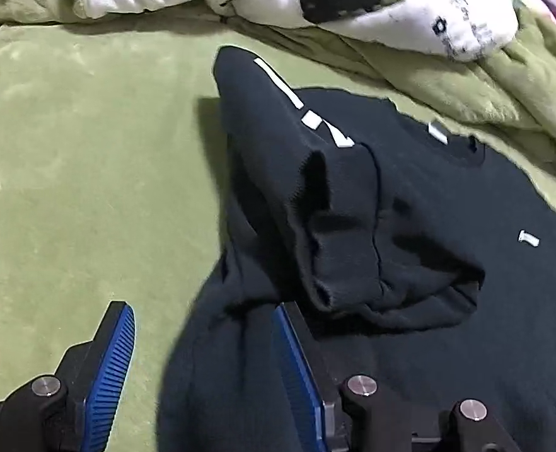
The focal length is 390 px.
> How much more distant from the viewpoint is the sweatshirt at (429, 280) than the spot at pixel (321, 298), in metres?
0.038 m
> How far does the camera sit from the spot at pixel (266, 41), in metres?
0.526 m
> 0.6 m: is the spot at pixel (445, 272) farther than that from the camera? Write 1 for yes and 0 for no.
0
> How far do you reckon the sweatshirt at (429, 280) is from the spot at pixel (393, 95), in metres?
0.366 m
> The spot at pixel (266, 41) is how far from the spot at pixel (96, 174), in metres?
0.369 m
